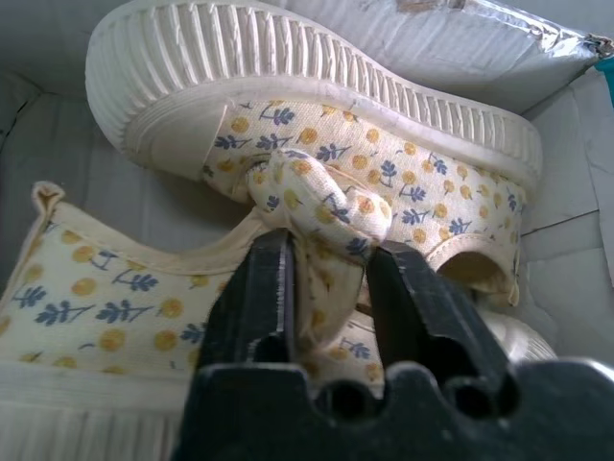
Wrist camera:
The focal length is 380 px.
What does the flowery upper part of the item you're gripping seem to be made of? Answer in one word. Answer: Fabric
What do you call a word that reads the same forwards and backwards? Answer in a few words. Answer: A palindrome
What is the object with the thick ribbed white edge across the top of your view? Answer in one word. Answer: Shoe
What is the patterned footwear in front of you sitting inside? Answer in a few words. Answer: A cardboard box
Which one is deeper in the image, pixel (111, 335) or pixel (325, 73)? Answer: pixel (325, 73)
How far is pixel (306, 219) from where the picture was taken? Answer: 9.9 cm
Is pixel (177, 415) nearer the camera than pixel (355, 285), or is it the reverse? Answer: pixel (177, 415)
